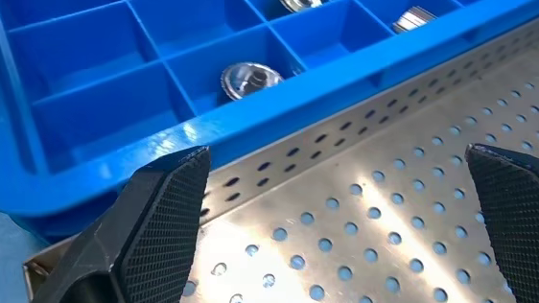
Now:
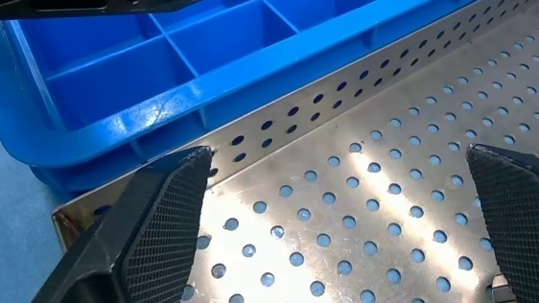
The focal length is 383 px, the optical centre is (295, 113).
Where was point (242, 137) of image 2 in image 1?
[237, 179]
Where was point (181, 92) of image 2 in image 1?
[178, 132]
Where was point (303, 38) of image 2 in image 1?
[311, 79]
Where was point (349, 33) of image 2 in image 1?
[358, 74]
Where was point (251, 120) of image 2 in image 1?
[249, 162]
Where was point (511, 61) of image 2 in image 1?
[521, 102]
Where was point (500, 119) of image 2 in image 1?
hidden
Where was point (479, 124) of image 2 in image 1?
hidden
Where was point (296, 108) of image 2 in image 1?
[297, 149]
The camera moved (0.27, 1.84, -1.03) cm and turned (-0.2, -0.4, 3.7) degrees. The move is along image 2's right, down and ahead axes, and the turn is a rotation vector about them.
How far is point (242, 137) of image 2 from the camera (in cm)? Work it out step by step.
In image 1: (237, 179)
Lens distortion: small
Without the rotation = (237, 179) rotated by (0.2, 0.4, -3.7) degrees = (244, 181)
Disparity in y = 181 − 137 = 44 px
Pixels from centre = 181 − 113 = 68 px
Depth = (focal length × move down − pixels from centre × move ahead) / disparity = (383 × 1.84 − 68 × (-1.03)) / 44 = (704.72 − (-70.04)) / 44 = 774.76 / 44 = 17.6 cm
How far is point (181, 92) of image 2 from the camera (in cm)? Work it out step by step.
In image 1: (178, 132)
Lens distortion: small
Without the rotation = (178, 132) rotated by (0.2, 0.4, -3.7) degrees = (182, 138)
Disparity in y = 138 − 92 = 46 px
Pixels from centre = 138 − 113 = 25 px
Depth = (focal length × move down − pixels from centre × move ahead) / disparity = (383 × 1.84 − 25 × (-1.03)) / 46 = (704.72 − (-25.75)) / 46 = 730.47 / 46 = 15.9 cm
